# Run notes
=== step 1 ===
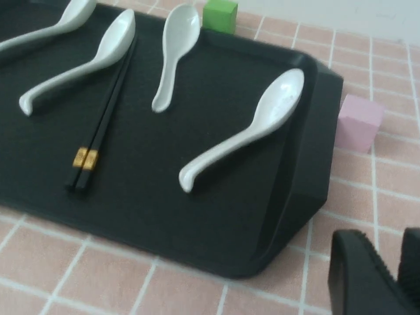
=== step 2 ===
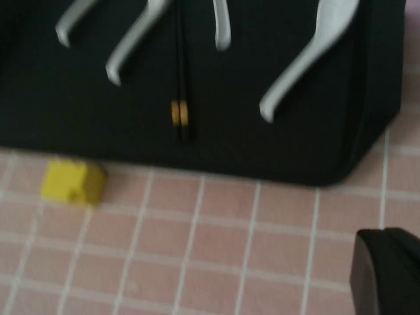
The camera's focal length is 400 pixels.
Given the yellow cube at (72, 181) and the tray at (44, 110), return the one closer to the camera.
The yellow cube.
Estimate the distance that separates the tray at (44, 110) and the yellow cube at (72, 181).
Approximately 0.111 m.
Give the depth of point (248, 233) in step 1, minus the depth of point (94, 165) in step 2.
-0.084 m.
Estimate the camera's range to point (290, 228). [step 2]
Approximately 0.317 m.
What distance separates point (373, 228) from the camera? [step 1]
Approximately 0.297 m.
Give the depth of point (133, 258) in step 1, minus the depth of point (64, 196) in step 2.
-0.076 m.
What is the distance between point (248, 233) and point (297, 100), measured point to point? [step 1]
Approximately 0.143 m.
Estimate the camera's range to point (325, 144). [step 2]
Approximately 0.330 m.
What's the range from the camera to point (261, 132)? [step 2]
Approximately 0.349 m.
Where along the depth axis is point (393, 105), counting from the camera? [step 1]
Approximately 0.415 m.
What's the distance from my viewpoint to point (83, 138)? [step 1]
Approximately 0.344 m.
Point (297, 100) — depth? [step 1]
Approximately 0.362 m.
